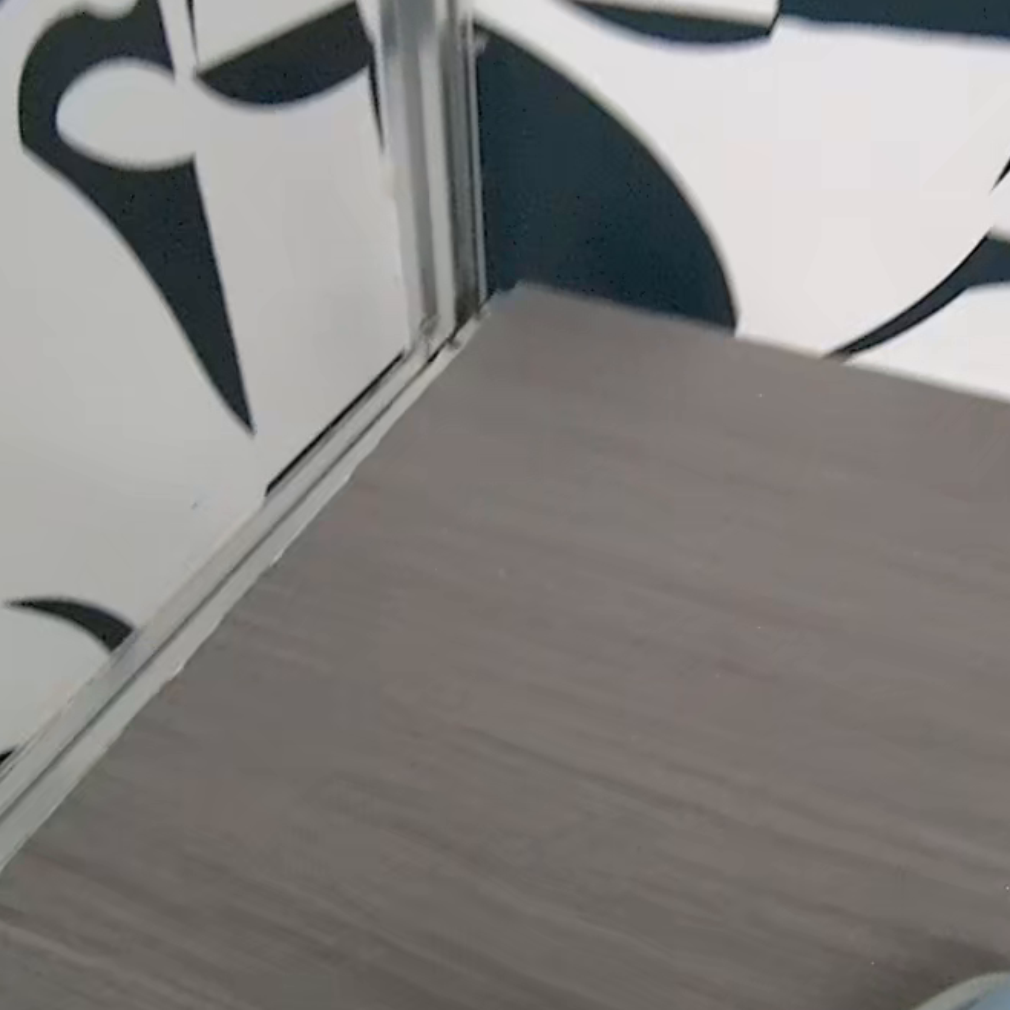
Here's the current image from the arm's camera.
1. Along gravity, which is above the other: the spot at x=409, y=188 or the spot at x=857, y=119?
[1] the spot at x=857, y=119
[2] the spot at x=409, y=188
[1] the spot at x=857, y=119
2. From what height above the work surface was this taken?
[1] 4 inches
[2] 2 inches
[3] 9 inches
[3] 9 inches
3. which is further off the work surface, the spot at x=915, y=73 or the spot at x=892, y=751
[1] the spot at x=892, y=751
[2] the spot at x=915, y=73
[2] the spot at x=915, y=73
